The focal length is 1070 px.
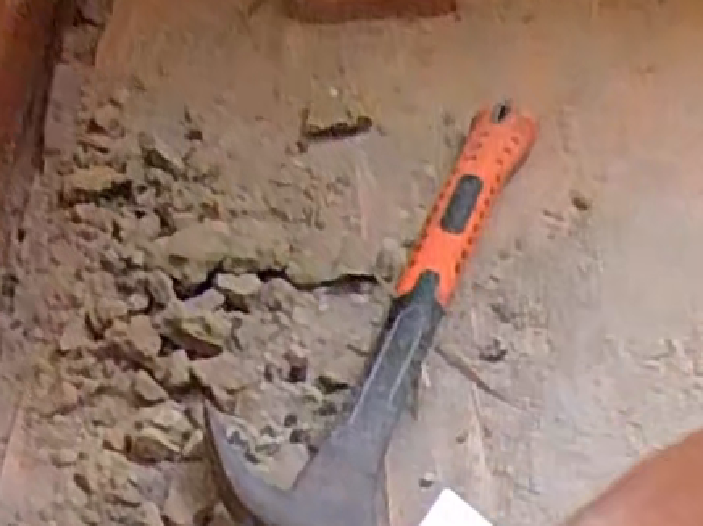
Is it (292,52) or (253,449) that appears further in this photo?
(292,52)

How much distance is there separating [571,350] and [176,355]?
0.195 m

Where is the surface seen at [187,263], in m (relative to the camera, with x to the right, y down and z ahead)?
(-0.080, 0.000, 0.525)

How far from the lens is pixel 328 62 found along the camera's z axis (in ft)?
2.261

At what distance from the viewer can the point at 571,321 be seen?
0.549 metres

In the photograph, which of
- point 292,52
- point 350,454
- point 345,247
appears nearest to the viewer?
point 350,454

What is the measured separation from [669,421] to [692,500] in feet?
1.328

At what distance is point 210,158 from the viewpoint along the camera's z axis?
0.607 metres

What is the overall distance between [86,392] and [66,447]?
29 mm

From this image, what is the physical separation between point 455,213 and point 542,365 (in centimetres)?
9.1

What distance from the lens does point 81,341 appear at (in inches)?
19.84

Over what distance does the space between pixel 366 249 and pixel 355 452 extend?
5.39 inches

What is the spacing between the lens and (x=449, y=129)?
0.648 metres

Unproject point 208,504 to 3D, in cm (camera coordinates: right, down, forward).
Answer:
(-6.1, 10.3, 45.8)

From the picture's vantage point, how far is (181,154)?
23.57 inches

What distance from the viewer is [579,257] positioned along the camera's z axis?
1.891 feet

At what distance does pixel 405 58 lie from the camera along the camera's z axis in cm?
70.4

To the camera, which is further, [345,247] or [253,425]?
[345,247]

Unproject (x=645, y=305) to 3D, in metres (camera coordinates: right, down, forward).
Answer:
(0.154, 0.022, 0.561)

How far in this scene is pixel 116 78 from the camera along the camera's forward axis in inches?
25.03

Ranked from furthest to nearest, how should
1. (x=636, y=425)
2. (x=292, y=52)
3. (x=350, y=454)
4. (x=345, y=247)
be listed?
(x=292, y=52)
(x=345, y=247)
(x=636, y=425)
(x=350, y=454)

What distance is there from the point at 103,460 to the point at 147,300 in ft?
0.276

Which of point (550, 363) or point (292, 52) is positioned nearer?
point (550, 363)
